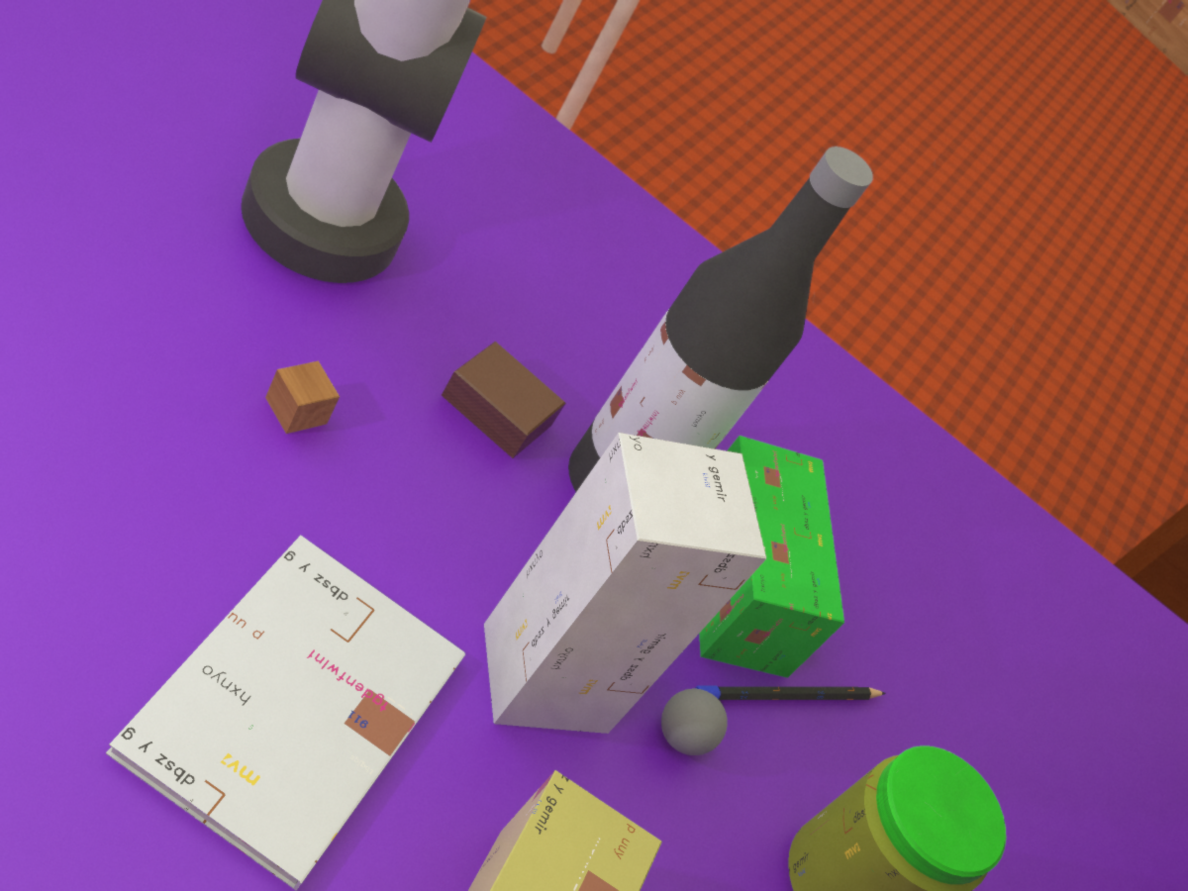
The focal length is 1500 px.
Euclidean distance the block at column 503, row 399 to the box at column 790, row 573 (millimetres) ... 220
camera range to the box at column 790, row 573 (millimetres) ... 940
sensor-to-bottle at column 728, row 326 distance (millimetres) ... 871
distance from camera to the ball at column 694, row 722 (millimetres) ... 886
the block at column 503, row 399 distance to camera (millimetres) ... 991
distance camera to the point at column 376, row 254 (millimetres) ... 1021
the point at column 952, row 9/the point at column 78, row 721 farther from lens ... point at column 952, row 9
